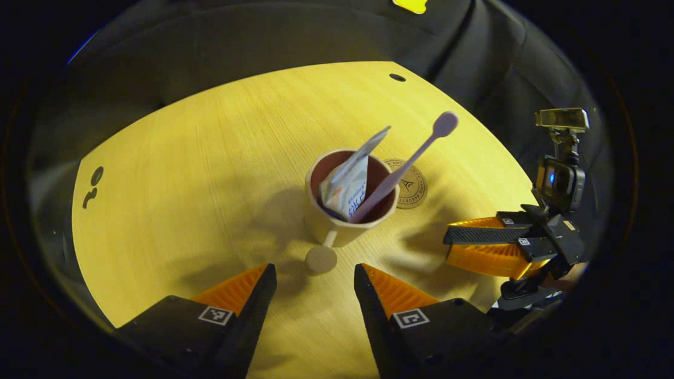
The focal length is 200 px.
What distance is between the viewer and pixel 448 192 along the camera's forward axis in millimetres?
300

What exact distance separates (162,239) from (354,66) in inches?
25.54

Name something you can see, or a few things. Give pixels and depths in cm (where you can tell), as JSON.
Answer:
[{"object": "white toothpaste tube", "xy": [347, 184], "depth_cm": 13.5}, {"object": "pink toothbrush", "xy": [411, 163]}, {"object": "round brown coaster", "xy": [414, 187], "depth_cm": 29.1}]

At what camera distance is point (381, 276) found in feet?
0.41

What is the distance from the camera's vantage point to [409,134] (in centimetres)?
35.0

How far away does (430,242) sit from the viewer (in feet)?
0.83

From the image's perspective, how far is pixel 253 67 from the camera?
0.33 m

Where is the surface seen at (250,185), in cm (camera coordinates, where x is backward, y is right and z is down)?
(-24.4, -11.7, -0.6)

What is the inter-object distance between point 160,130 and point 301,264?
39.6 centimetres

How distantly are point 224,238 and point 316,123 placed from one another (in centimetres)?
25.4

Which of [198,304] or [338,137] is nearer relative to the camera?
[198,304]

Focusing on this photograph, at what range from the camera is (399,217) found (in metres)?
0.26

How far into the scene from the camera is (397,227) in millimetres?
255

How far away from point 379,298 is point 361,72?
1.884 ft

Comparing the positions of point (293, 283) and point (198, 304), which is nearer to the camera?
point (198, 304)

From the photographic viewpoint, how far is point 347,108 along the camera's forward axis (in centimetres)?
35.7

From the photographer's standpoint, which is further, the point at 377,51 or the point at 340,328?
the point at 377,51

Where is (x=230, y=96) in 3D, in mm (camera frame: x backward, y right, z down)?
(-324, -221, -225)
